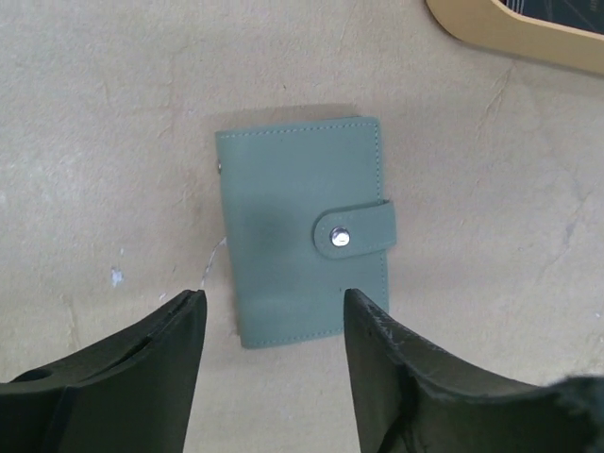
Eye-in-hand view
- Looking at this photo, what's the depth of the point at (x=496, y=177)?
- About 23 cm
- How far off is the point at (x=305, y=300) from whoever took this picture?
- About 20 cm
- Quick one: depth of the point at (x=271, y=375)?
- About 21 cm
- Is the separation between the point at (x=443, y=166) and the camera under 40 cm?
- Yes
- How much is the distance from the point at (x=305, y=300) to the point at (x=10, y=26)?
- About 17 cm
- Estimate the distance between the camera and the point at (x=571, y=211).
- About 25 cm
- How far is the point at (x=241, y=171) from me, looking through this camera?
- About 18 cm
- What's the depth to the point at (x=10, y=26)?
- About 16 cm
